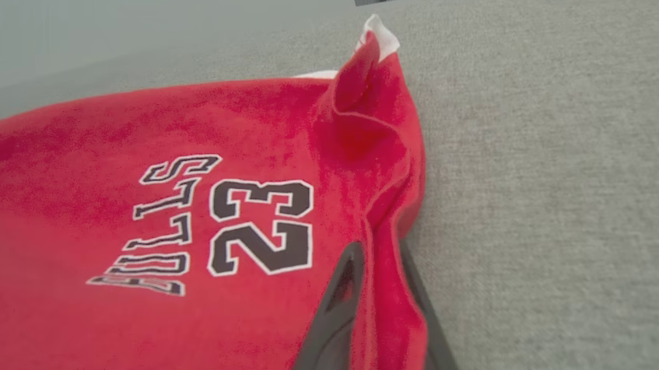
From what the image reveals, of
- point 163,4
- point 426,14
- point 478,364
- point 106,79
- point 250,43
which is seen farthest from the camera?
point 163,4

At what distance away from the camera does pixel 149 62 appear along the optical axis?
0.981 feet

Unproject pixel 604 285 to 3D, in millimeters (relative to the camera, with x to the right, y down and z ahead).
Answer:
(62, 23, 79)

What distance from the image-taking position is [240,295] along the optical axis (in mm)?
102

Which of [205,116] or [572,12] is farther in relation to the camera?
[572,12]

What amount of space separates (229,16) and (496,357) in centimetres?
70.3

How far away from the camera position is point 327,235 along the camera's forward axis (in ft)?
0.356

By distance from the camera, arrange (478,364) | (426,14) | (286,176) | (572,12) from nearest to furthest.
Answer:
(478,364), (286,176), (572,12), (426,14)

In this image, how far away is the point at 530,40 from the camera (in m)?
0.168

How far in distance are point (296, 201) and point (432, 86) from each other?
0.080 metres

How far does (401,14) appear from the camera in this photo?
23.8cm

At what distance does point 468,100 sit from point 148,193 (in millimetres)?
120

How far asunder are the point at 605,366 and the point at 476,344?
0.025 meters

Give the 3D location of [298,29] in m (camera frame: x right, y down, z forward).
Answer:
(-0.021, -0.103, 0.267)

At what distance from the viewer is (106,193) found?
0.464 ft

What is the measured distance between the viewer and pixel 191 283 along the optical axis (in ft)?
0.353

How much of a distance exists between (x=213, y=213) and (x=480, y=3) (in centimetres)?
19.2

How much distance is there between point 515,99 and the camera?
137 mm

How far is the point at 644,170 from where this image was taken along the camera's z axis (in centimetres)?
9.8

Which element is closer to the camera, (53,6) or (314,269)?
(314,269)

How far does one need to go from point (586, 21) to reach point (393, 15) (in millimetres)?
108

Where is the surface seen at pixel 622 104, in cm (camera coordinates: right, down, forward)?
(9.7, -2.7, 11.9)

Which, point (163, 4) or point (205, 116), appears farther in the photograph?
point (163, 4)
